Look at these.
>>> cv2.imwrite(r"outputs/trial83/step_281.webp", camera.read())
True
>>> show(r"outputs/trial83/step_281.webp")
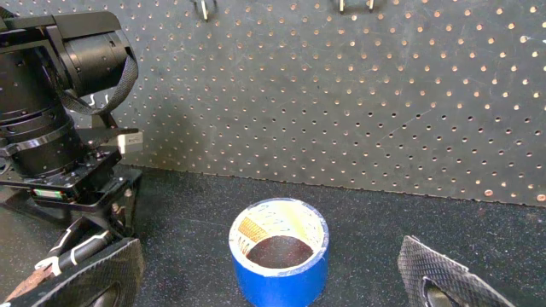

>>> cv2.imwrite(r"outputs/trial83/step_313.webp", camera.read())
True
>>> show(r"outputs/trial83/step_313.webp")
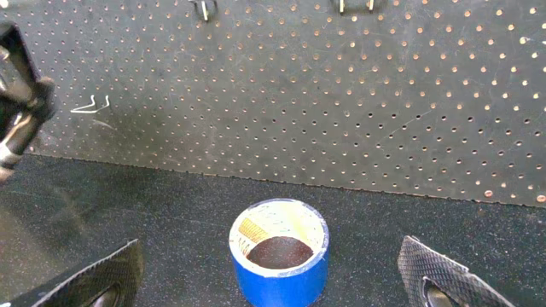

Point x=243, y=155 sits 0.40 m from the camera.
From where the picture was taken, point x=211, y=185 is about 0.40 m away.
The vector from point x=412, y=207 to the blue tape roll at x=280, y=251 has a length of 0.17 m.
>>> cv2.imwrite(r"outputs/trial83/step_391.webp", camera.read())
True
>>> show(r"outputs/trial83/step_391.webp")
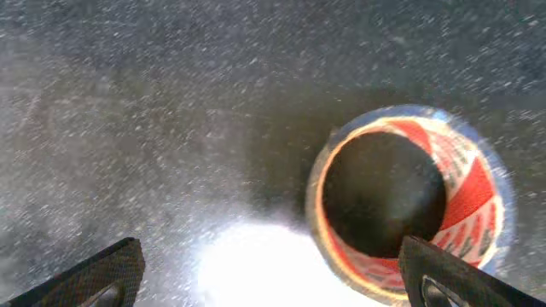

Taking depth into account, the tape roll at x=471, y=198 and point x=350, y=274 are 0.07 m apart.
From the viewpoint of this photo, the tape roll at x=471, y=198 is 0.14 m away.
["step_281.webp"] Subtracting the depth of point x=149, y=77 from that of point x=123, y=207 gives -0.09 m.
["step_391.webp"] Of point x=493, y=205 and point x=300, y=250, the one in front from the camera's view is point x=493, y=205.
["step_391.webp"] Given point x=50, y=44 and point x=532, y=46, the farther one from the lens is point x=50, y=44.
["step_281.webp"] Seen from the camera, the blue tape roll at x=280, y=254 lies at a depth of 0.29 m.
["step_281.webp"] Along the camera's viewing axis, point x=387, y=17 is 0.28 m out.
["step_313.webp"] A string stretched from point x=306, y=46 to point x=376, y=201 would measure 0.21 m.
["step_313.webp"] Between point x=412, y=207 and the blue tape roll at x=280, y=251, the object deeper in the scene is point x=412, y=207.
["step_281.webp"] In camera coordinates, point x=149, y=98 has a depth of 0.40 m.
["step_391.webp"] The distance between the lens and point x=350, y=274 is 0.13 m.
